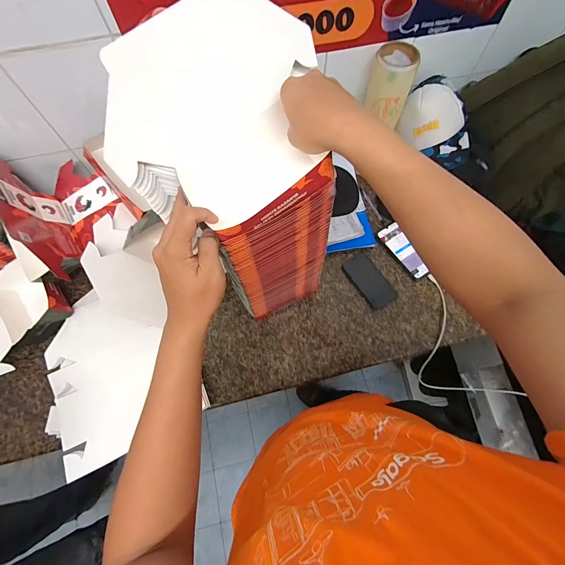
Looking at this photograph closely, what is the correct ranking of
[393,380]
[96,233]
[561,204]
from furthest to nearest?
[393,380], [561,204], [96,233]

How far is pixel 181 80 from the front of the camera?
1.089ft

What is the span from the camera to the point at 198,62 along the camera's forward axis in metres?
0.329

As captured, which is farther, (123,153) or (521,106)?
(521,106)

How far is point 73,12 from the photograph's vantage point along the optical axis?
481mm

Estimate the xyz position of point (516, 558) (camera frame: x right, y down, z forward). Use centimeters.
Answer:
(14.3, 16.8, 18.1)

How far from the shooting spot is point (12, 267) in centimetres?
71.9

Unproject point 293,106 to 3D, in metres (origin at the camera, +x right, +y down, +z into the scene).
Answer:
(0.012, -0.198, 0.334)

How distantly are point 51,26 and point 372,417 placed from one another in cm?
78.9

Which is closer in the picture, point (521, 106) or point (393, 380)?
point (521, 106)

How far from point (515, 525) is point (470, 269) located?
21.1cm

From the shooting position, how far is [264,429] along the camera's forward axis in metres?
1.397

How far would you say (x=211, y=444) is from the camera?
1.336 metres

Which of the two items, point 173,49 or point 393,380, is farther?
point 393,380

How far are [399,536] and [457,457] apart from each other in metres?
0.098

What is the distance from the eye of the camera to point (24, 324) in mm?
704

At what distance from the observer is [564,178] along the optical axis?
24.77 inches

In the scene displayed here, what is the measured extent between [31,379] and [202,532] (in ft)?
2.934

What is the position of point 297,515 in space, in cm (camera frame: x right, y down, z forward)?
(1.4, 21.7, 27.7)

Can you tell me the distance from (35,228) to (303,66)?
57.9 cm

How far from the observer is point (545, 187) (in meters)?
0.663

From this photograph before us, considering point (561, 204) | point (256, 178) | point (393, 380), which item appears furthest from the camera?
point (393, 380)

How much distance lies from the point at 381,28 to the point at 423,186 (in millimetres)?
515
